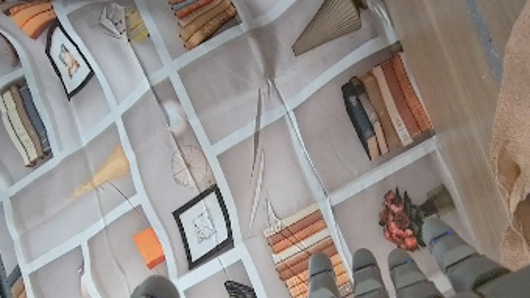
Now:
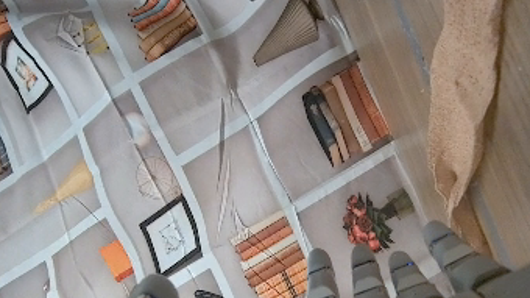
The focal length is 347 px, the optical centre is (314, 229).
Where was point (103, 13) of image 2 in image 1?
[145, 1]
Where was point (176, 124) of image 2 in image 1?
[213, 112]
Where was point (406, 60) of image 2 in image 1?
[465, 44]
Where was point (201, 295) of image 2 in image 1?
[231, 286]
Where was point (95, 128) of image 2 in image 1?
[133, 116]
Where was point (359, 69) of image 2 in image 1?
[401, 59]
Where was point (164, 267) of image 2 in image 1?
[195, 256]
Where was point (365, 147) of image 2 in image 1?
[405, 141]
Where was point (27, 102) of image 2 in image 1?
[69, 88]
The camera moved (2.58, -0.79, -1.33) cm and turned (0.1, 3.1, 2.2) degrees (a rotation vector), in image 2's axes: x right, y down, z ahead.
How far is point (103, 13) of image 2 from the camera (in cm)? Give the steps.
Match in image 1: (145, 1)
Lens distortion: small, but non-square pixels can throw off triangulation
Estimated depth ≈ 63.2 cm
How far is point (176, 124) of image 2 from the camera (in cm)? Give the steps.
Match in image 1: (213, 112)
Lens distortion: small, but non-square pixels can throw off triangulation
Estimated depth ≈ 60.7 cm
